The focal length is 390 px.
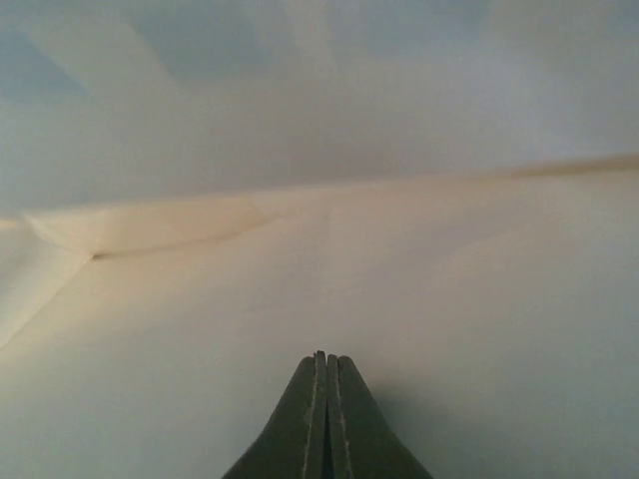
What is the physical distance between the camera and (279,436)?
2.27 inches

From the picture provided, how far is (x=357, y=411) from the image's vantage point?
64 millimetres

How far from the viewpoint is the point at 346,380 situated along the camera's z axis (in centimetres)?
7.6

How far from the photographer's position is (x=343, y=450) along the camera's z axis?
0.054 meters
